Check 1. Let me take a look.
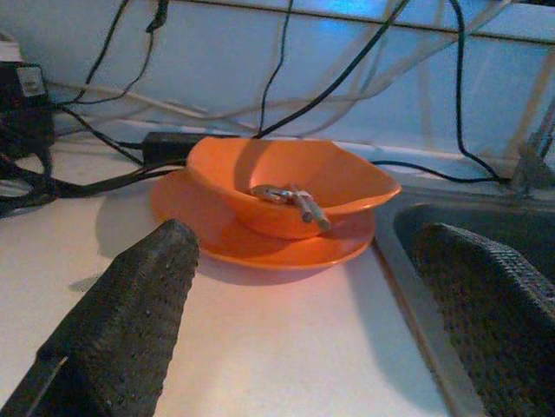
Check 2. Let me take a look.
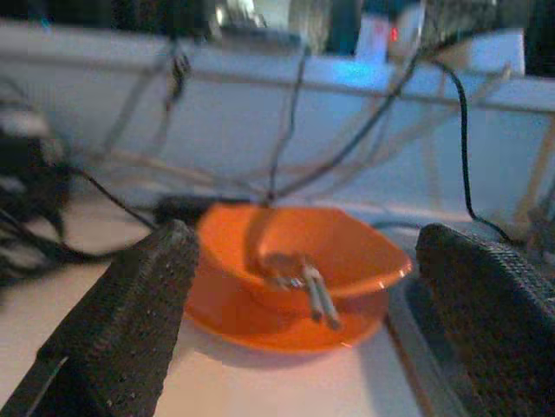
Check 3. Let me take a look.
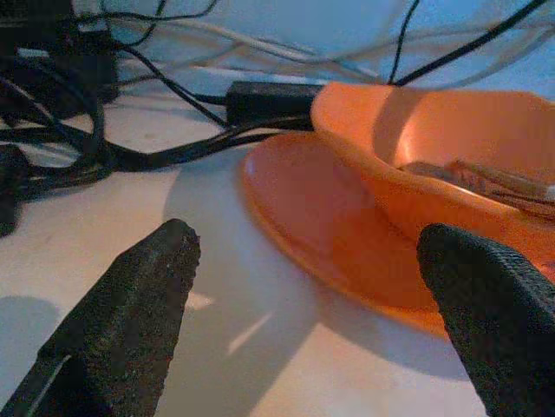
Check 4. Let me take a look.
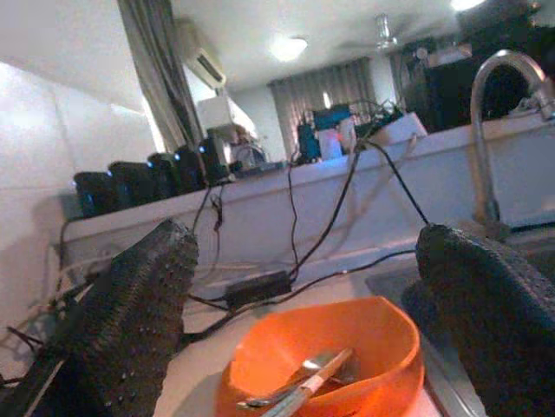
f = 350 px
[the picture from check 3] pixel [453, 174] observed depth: 9.0 in
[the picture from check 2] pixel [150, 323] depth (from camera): 2.8 in
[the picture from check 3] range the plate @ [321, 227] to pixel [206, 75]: 10.4 in
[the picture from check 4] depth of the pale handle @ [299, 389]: 10.4 in
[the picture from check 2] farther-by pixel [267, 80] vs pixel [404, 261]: 5.8 in
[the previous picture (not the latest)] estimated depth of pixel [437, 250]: 3.6 in
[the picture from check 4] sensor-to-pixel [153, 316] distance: 2.9 in
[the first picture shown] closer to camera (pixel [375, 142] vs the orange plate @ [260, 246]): the orange plate @ [260, 246]
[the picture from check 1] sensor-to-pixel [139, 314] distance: 2.6 in
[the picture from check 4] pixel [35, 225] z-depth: 29.0 in
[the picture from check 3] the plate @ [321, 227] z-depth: 7.5 in
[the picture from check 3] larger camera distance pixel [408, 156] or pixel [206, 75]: pixel [206, 75]
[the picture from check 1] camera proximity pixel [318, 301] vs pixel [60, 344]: pixel [60, 344]
